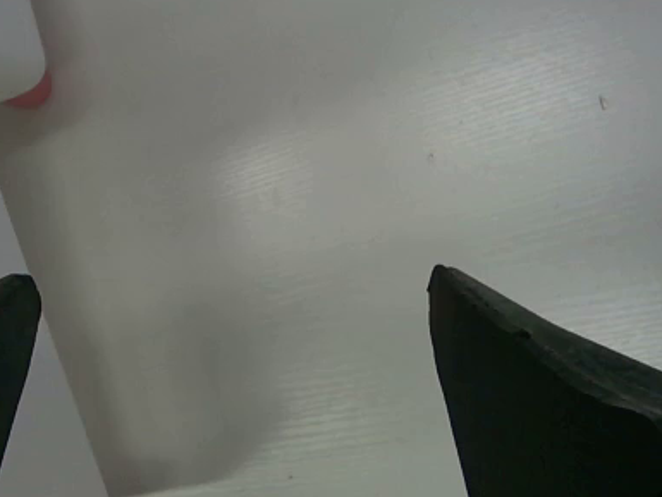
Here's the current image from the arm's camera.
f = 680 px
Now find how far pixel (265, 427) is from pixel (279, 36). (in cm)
22.6 cm.
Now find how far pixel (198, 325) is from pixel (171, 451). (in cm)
8.0 cm.
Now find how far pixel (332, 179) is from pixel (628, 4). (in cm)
17.6 cm.
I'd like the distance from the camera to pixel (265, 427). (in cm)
40.4 cm.
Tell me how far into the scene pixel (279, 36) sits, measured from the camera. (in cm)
37.9 cm.
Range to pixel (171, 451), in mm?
414 mm.
